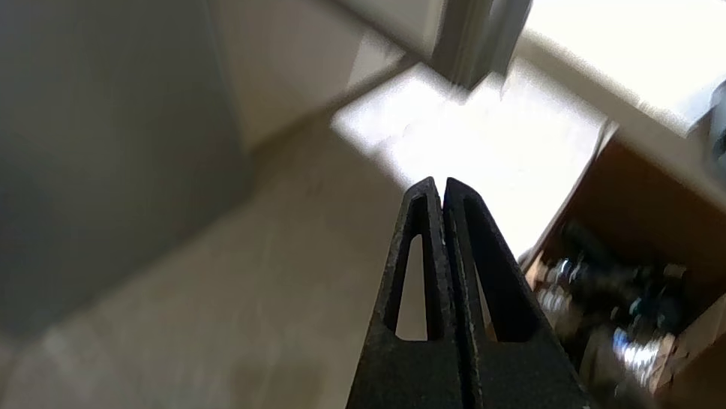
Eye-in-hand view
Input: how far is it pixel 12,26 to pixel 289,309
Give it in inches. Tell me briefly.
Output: Straight-line distance, pixel 12,26 to pixel 289,309: 29.1 inches.
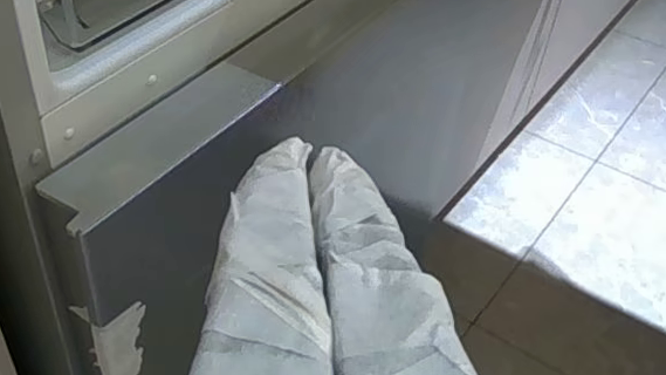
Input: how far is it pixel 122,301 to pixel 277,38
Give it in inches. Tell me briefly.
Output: Straight-line distance, pixel 122,301 to pixel 277,38: 9.9 inches.
